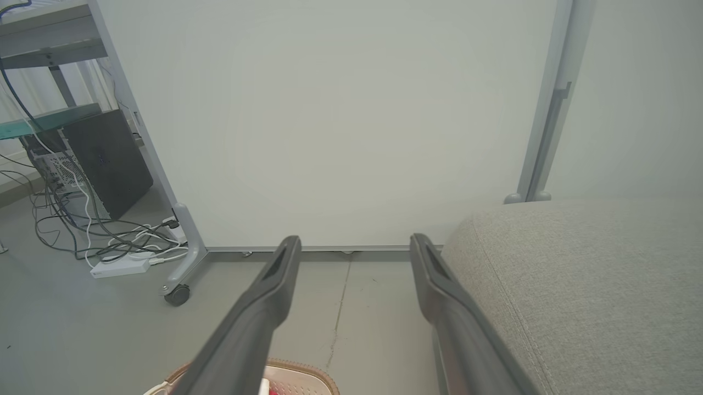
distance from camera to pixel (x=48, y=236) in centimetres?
120.0 cm.

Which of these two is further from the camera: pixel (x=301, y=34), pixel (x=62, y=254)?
Pixel (x=62, y=254).

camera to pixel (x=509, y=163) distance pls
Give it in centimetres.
67.0 cm.

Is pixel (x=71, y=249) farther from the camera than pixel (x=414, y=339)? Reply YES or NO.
YES.

